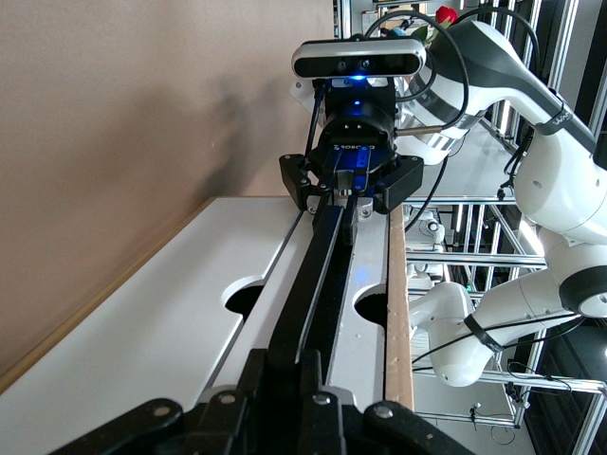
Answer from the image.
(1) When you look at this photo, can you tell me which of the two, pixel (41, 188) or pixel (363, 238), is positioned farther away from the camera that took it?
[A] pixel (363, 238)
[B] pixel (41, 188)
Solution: [A] pixel (363, 238)
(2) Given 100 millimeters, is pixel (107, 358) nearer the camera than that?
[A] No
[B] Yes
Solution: [A] No
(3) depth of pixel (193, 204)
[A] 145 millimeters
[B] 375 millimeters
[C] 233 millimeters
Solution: [B] 375 millimeters
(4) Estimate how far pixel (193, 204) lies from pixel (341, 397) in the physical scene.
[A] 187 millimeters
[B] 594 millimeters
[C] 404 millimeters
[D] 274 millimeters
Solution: [D] 274 millimeters
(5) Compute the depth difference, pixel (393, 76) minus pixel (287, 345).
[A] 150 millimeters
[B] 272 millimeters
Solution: [A] 150 millimeters
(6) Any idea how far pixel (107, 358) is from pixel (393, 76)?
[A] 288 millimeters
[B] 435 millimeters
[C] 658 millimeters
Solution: [A] 288 millimeters
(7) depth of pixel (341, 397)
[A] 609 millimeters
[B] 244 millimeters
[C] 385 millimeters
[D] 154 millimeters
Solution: [D] 154 millimeters
